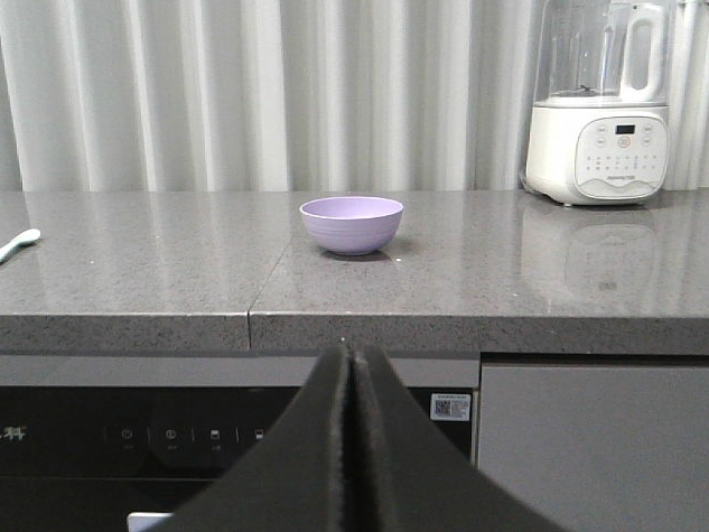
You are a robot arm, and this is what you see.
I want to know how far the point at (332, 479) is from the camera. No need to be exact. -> around 71 millimeters
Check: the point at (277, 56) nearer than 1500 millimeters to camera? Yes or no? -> yes
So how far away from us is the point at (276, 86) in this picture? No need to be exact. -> around 1074 millimeters
